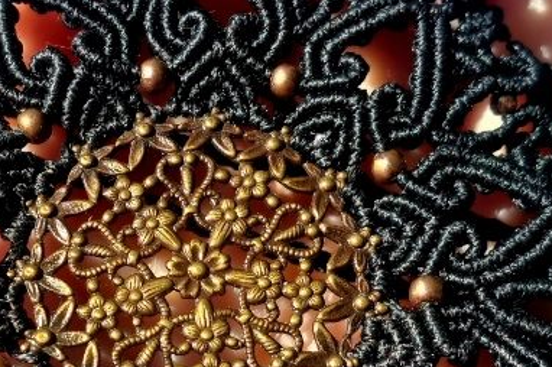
Let me know the depth of the brass filigree center at pixel (198, 279). 6.7 inches.
